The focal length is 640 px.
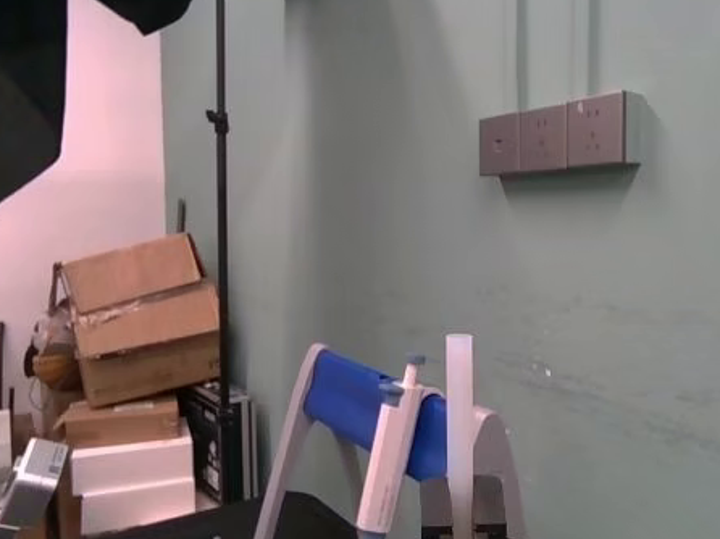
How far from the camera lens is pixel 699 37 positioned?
0.68 m

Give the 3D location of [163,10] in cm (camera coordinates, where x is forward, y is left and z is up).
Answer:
(127.1, 37.8, 50.4)

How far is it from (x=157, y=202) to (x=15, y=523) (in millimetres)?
2317

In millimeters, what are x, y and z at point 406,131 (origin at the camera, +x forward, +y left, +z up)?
(1164, -86, 253)

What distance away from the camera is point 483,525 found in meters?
0.15

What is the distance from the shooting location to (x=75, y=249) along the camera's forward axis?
2.52m

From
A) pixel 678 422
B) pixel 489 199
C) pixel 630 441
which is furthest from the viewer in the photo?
pixel 489 199

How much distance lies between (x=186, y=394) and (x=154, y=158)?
1.07 m

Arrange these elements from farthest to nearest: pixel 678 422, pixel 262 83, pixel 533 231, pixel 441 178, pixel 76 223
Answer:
pixel 76 223 → pixel 262 83 → pixel 441 178 → pixel 533 231 → pixel 678 422

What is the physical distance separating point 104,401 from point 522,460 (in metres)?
1.34

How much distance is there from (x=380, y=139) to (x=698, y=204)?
67.0cm

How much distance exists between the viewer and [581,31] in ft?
2.67

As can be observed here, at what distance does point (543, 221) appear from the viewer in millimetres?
888

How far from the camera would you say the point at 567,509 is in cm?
87.1

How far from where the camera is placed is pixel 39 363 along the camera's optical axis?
2.14m

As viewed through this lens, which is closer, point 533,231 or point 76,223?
point 533,231

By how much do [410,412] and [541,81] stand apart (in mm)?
573

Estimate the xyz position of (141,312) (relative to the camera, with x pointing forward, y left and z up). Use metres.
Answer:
(1.845, 0.608, -0.120)

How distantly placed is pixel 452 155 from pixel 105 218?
187.9 centimetres

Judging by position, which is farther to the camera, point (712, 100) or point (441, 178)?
point (441, 178)

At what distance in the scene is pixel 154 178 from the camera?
8.545 ft

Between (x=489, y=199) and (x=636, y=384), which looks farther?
(x=489, y=199)

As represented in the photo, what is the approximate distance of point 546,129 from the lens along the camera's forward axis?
0.83 metres
